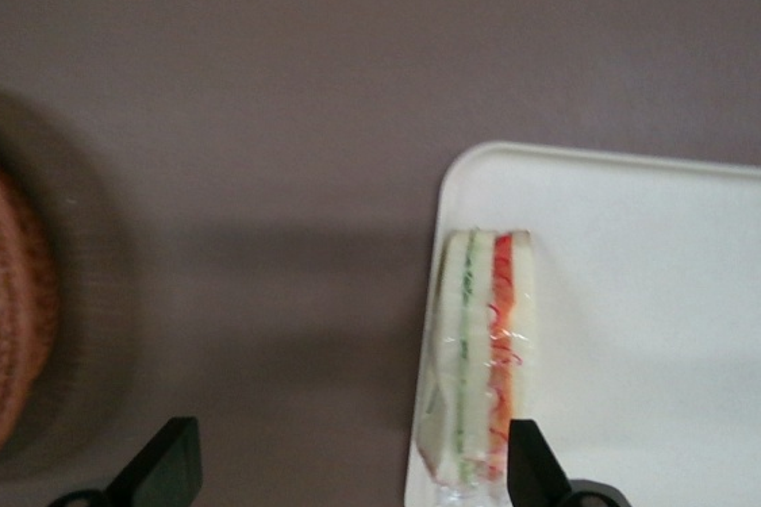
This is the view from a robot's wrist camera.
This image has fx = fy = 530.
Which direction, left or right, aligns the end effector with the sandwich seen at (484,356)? right
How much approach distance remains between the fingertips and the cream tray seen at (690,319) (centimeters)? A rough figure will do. 15 cm
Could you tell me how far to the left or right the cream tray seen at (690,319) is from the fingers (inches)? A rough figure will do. right 8 in
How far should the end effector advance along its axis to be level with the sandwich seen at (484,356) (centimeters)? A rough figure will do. 10 cm
